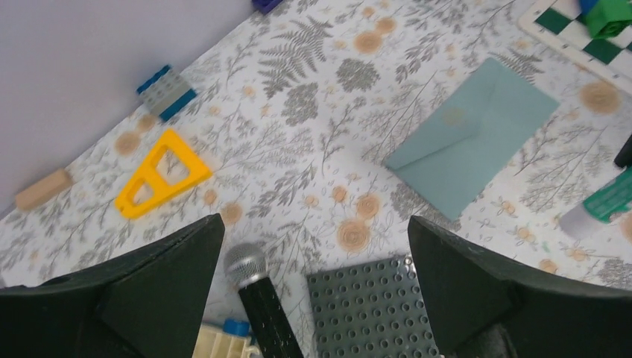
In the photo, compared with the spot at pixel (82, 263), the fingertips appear higher.
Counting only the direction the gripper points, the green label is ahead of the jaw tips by 1.4 inches.
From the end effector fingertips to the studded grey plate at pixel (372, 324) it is 10.0 inches.
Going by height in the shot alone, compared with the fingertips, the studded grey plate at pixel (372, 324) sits lower.
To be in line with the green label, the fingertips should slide 7.2 inches right.
